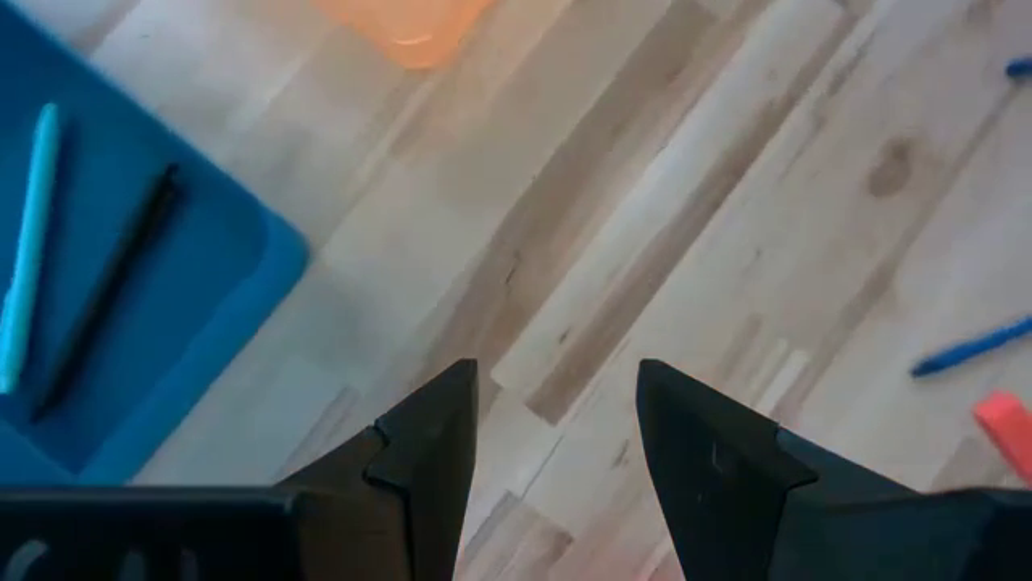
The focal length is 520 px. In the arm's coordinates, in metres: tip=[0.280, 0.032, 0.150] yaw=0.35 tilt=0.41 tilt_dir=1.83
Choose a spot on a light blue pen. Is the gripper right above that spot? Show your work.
Light blue pen: at (29, 263)
Where the gripper would land: (528, 351)
Error right in the image ≈ -0.251 m
Error up in the image ≈ 0.046 m
Image right, in the arm's axes = (cos(yaw), sin(yaw)) = (cos(0.35), sin(0.35)) = (0.939, 0.343)
Image up, in the arm's axes = (-sin(yaw), cos(yaw)) = (-0.343, 0.939)
Move = error right · image right + error up · image up = -0.251 · (0.939, 0.343) + 0.046 · (-0.343, 0.939) = (-0.251, -0.043) m
Goal = tip + move = (0.280, 0.032) + (-0.251, -0.043) = (0.029, -0.011) m
Length of the move = √((-0.251)² + (-0.043)²) = 0.255 m
Lined up (within 0.02 m)? 0.255 ≥ 0.02, so no
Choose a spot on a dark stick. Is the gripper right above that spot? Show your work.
Dark stick: at (152, 212)
Where the gripper would land: (528, 351)
Error right in the image ≈ -0.193 m
Error up in the image ≈ 0.072 m
Image right, in the arm's axes = (cos(yaw), sin(yaw)) = (cos(0.35), sin(0.35)) = (0.939, 0.343)
Image up, in the arm's axes = (-sin(yaw), cos(yaw)) = (-0.343, 0.939)
Move = error right · image right + error up · image up = -0.193 · (0.939, 0.343) + 0.072 · (-0.343, 0.939) = (-0.206, 0.001) m
Goal = tip + move = (0.280, 0.032) + (-0.206, 0.001) = (0.074, 0.033) m
Length of the move = √((-0.206)² + 0.001²) = 0.206 m
Lined up (within 0.02 m)? 0.206 ≥ 0.02, so no
